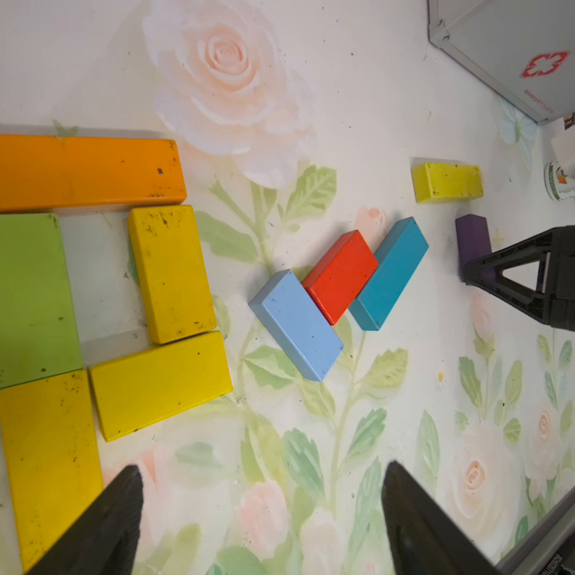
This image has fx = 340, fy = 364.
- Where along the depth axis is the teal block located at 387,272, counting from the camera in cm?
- 24.2 centimetres
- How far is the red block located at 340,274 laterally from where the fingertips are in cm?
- 4.8 centimetres right
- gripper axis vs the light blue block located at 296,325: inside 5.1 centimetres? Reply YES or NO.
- YES
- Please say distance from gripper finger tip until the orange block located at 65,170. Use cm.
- 13.7 centimetres
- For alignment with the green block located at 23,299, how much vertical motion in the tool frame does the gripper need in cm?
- 2.8 centimetres up
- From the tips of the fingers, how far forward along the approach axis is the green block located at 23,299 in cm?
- 5.2 centimetres
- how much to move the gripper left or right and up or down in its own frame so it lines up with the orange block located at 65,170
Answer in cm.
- 8.3 centimetres left, 6.7 centimetres up
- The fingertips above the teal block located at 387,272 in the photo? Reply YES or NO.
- NO
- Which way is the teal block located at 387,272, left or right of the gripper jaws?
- Right
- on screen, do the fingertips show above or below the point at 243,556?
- Above
